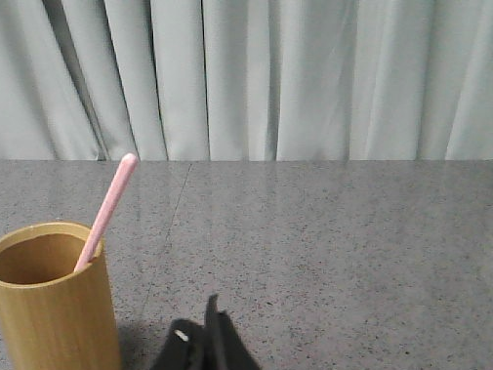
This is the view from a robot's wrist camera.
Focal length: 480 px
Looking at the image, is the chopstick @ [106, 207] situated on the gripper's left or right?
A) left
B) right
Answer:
A
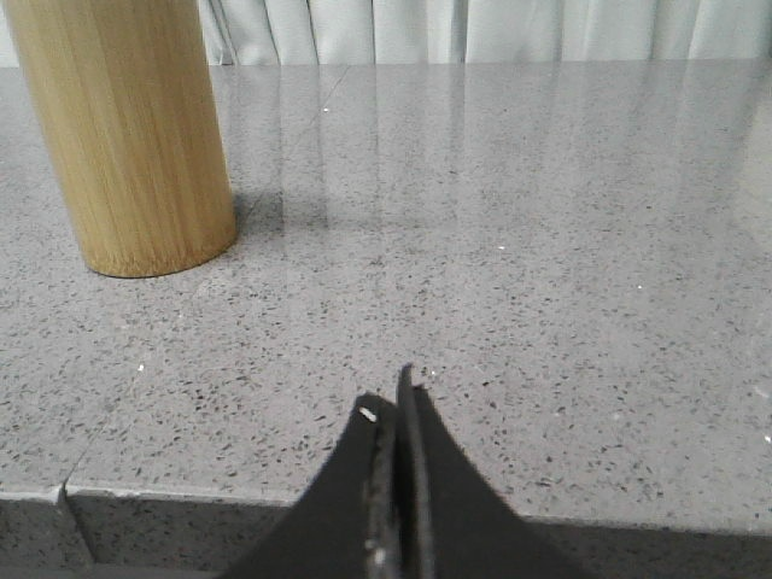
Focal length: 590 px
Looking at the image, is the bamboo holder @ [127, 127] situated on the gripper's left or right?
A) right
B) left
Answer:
B
